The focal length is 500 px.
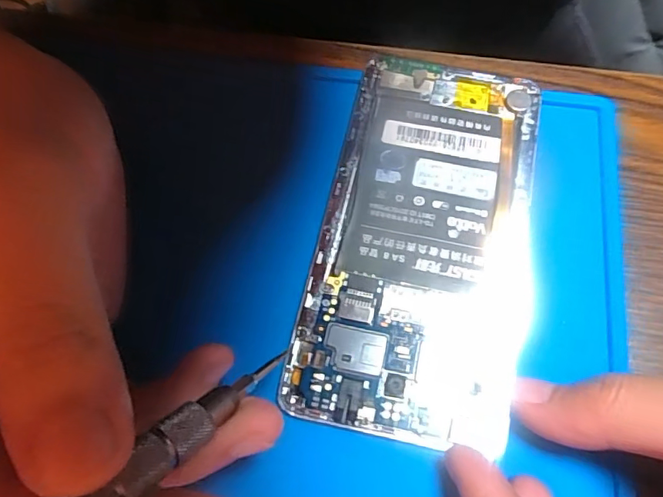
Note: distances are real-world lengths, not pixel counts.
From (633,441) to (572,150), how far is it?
118mm

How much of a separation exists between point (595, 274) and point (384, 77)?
0.359 ft

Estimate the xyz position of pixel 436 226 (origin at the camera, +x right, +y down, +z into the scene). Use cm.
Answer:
(3.7, -0.8, 17.4)

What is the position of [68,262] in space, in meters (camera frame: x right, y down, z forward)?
(-0.053, 0.003, 0.106)

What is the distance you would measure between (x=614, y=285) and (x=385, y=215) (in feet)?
0.269

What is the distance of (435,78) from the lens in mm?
196

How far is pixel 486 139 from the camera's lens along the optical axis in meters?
0.185

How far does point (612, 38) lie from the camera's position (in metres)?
0.515

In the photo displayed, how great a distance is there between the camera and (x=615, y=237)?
17.1cm

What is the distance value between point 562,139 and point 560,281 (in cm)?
6.1

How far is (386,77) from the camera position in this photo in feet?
0.648

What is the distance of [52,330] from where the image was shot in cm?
9.8

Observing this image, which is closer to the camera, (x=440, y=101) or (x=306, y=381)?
(x=306, y=381)

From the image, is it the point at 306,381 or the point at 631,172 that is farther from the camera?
the point at 631,172

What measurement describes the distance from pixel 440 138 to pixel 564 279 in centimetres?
7.0

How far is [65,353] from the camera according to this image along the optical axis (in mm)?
99

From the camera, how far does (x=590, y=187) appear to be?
184 millimetres

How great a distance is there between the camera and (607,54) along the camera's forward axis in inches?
20.46

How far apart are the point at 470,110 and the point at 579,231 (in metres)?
0.062

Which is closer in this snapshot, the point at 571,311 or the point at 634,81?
the point at 571,311

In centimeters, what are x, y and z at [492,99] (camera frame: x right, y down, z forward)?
(6.3, -5.8, 19.0)
